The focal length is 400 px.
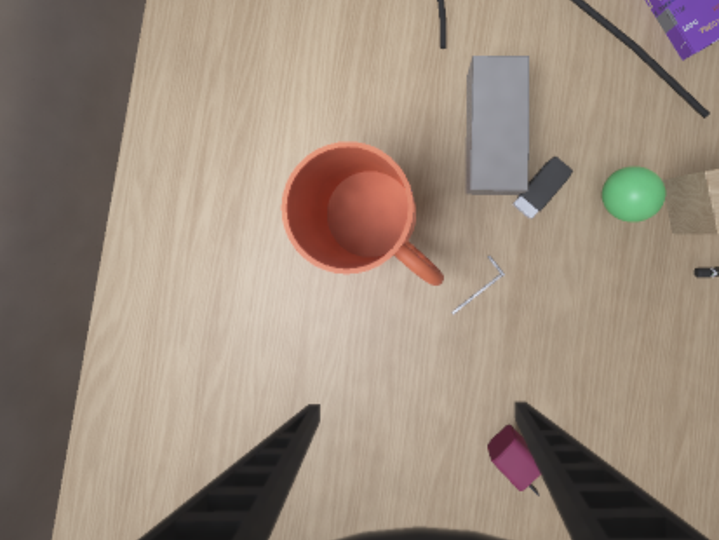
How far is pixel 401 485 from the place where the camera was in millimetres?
351

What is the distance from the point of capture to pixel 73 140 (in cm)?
42.4

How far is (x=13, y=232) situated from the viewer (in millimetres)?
395

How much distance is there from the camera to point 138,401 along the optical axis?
38.0 centimetres

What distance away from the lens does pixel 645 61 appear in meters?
0.28

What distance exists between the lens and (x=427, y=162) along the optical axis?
1.043 feet

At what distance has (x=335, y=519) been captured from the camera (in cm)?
36.3

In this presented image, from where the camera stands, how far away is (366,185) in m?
0.33

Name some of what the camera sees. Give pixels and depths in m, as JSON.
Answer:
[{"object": "block", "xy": [497, 126], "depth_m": 0.268}, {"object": "ball", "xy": [632, 194], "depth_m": 0.257}, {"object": "mug", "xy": [352, 211], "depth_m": 0.329}, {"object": "hex key", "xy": [481, 288], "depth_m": 0.320}, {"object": "plug", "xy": [514, 459], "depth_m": 0.305}]

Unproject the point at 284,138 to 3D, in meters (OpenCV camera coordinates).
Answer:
(-0.059, -0.115, 0.336)

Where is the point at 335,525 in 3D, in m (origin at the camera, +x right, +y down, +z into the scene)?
(-0.013, 0.198, 0.363)
